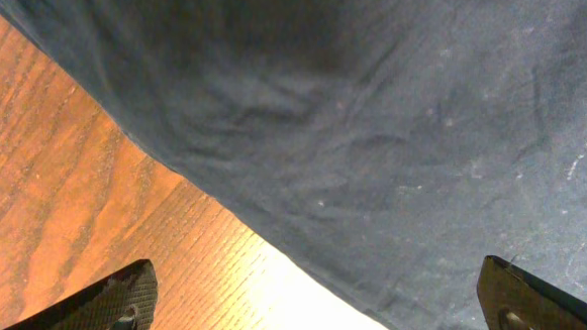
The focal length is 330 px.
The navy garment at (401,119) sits 11.5 centimeters from the gripper's fingertips.
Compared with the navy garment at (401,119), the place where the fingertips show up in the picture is lower.
